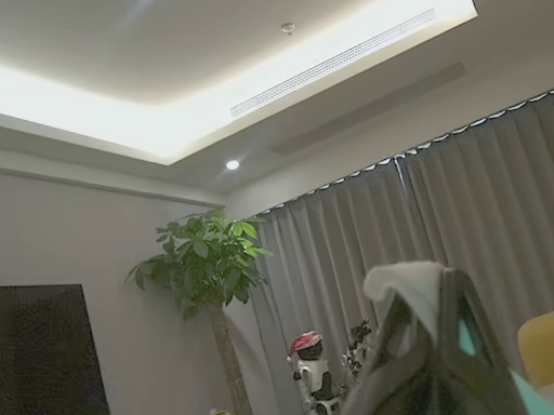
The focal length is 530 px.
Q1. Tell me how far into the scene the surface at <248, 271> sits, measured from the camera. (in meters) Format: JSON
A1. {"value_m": 3.75}

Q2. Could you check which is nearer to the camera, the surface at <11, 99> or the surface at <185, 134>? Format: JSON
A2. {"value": "surface at <11, 99>"}

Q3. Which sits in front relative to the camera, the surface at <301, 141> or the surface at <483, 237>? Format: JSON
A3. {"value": "surface at <483, 237>"}

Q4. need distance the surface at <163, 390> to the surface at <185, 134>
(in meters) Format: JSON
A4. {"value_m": 1.66}

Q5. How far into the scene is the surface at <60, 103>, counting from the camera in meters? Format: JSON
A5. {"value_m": 3.38}

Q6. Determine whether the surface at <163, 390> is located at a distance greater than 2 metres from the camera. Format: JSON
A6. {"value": true}

